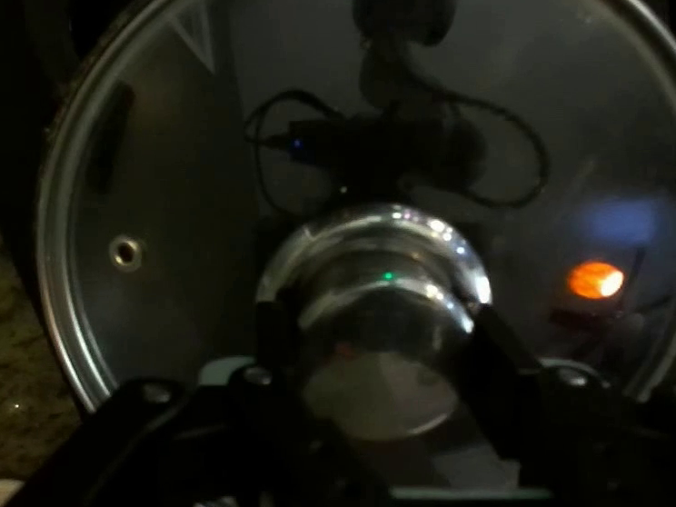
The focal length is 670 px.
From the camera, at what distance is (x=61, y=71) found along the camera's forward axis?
245 millimetres

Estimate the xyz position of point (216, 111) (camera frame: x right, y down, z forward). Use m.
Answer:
(-0.034, -0.040, 0.185)

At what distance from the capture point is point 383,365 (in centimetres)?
15.2

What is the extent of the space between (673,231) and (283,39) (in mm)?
122

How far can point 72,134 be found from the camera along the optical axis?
0.183 metres

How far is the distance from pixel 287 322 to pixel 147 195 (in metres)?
0.072

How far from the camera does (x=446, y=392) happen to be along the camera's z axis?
0.156m

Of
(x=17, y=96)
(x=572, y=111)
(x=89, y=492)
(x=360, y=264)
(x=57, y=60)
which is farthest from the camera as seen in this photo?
(x=17, y=96)

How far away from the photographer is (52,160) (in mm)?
185

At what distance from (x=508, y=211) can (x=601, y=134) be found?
0.102 feet

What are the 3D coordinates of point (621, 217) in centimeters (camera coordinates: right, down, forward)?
(7.9, -1.0, 20.2)

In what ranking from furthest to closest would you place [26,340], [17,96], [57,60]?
1. [26,340]
2. [17,96]
3. [57,60]

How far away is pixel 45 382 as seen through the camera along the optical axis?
0.334m

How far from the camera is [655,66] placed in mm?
188

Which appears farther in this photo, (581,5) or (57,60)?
(57,60)

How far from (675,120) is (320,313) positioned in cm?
11.1

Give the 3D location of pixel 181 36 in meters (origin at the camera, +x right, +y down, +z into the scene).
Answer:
(-0.042, -0.058, 0.176)

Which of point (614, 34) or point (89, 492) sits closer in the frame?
point (89, 492)

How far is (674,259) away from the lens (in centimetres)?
20.6

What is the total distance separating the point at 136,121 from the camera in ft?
0.604

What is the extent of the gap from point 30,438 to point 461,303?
0.283 metres

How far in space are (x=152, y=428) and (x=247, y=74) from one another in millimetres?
110

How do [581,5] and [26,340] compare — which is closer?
[581,5]
